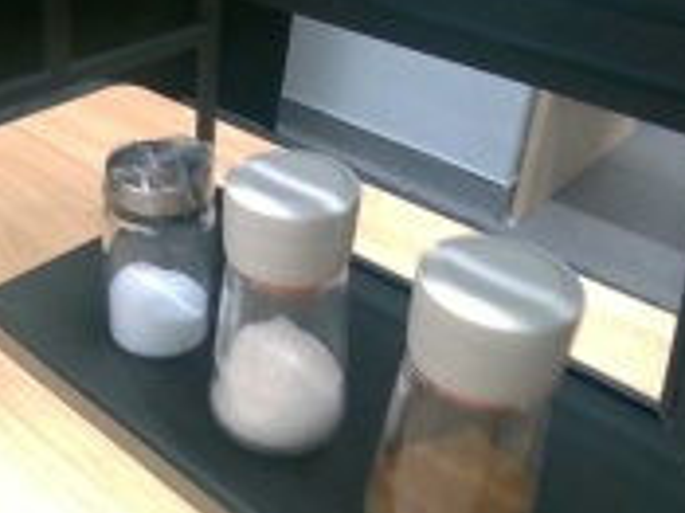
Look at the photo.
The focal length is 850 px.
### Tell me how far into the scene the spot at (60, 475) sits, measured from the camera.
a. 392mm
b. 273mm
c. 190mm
a

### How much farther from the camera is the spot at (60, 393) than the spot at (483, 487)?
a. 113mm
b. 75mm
a

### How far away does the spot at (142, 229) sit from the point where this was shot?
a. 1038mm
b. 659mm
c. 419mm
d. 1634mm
c

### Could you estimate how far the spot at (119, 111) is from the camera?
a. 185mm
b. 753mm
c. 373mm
b

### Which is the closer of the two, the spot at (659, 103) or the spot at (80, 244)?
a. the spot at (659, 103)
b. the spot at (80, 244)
a

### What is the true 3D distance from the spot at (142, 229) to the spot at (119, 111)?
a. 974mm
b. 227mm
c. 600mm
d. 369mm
d

